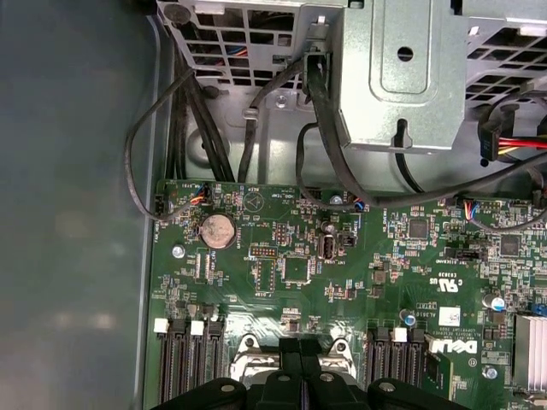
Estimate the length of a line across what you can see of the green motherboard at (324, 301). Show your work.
Real size ≈ 23.5 cm
Endpoints: (150, 294), (529, 310)
Size in the image = √((529 − 150)² + (310 − 294)²) = 379 px
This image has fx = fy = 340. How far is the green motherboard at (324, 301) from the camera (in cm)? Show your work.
Depth = focal length × real size ÷ size in the image = 340 × 23.5 ÷ 379 = 21.1 cm
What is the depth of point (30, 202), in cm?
10.3
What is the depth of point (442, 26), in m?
0.13
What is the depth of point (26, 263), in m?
0.10
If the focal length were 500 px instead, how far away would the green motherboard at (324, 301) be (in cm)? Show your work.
Depth = focal length × real size ÷ size in the image = 500 × 23.5 ÷ 379 = 31.0 cm
